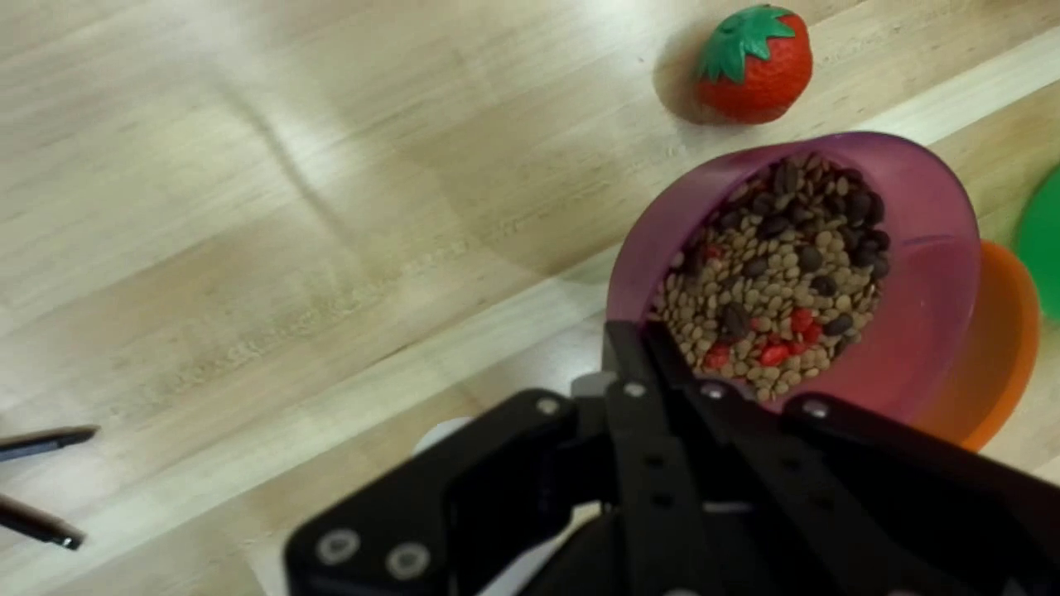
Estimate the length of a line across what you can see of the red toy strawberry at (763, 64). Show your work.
Physical size: about 4.4 cm
Endpoints: (696, 64), (812, 64)
Size in the image = 812 - 696 = 116 px
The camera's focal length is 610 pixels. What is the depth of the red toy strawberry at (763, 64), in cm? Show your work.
Distance = focal length * physical size / size in the image = 610 * 4.4 / 116 = 23.1 cm
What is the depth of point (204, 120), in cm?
23.2
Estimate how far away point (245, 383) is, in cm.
26.1
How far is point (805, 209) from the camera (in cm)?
20.8
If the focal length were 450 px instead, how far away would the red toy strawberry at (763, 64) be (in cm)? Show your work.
Distance = focal length * physical size / size in the image = 450 * 4.4 / 116 = 17.1 cm
